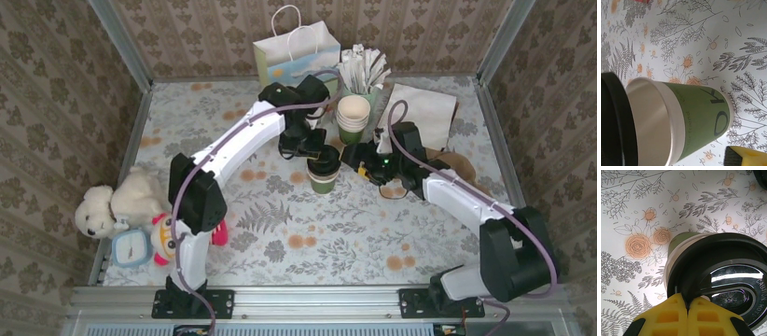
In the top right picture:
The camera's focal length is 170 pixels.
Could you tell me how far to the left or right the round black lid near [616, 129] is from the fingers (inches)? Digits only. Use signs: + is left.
1.2
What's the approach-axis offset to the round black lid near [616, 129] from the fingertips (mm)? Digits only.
14
